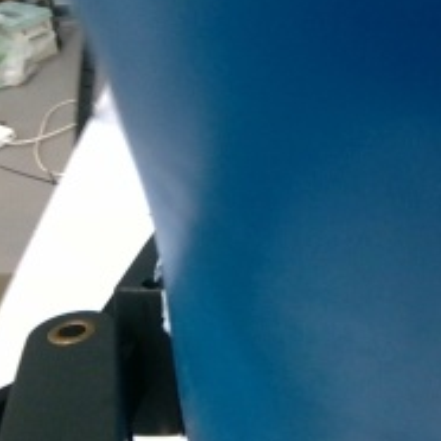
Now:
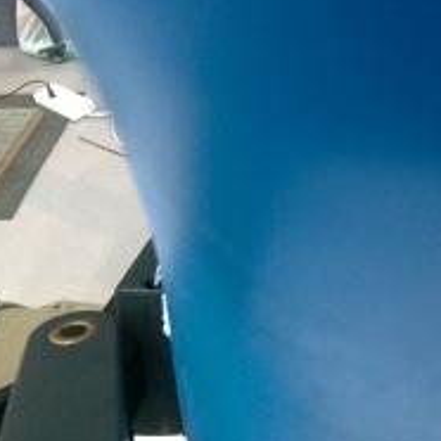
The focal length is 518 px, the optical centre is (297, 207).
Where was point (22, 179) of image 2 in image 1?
out of view
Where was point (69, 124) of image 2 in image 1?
out of view
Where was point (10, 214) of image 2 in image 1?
out of view
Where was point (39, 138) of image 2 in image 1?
out of view
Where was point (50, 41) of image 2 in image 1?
out of view
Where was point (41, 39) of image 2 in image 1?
out of view
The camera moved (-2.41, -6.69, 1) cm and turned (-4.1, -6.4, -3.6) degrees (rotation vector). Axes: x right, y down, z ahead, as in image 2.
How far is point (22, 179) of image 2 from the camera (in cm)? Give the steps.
In image 1: out of view, so can't triangulate
Depth ≈ 145.9 cm
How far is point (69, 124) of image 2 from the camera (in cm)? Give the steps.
In image 1: out of view, so can't triangulate
Depth ≈ 166.2 cm
